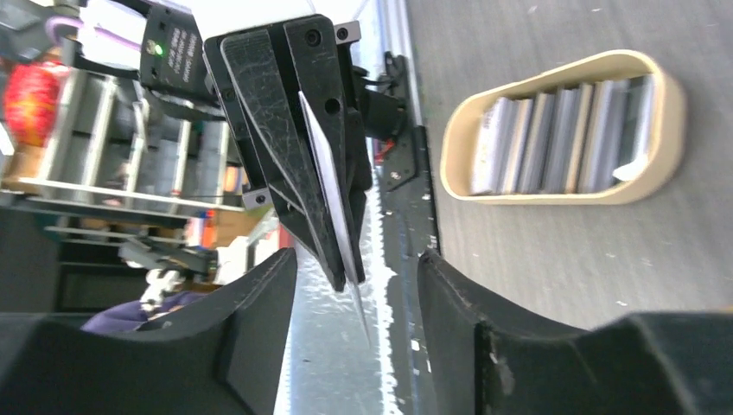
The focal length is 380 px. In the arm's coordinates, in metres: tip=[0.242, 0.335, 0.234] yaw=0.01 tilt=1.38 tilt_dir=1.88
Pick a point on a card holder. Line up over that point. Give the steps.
Card holder: at (615, 65)
Where the gripper would land: (620, 294)
Gap right in the picture: about 0.045 m
Gap up in the picture: about 0.150 m
Picture right, in the arm's axes = (cos(yaw), sin(yaw)) = (cos(0.01), sin(0.01)) = (1.000, 0.010)
Picture up, in the arm's axes = (-sin(yaw), cos(yaw)) = (-0.010, 1.000)
Move = gap right * picture right + gap up * picture up = 0.045 * (1.000, 0.010) + 0.150 * (-0.010, 1.000) = (0.043, 0.150) m
Goal = tip + move = (0.242, 0.335) + (0.043, 0.150) = (0.285, 0.485) m
Distance to move = sqrt(0.043^2 + 0.150^2) = 0.156 m
Lined up to begin with (within 0.02 m)? 0.156 >= 0.02, so no
